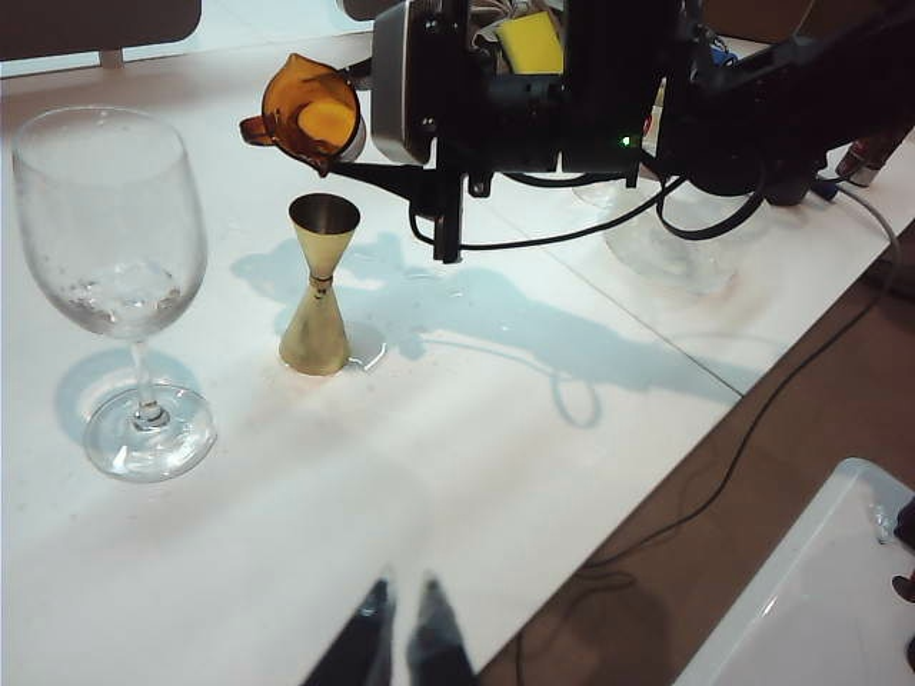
How far would the fingers have to move in a straight line to touch the jigger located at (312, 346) (centimetres)? Return JSON.
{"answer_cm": 37.9}
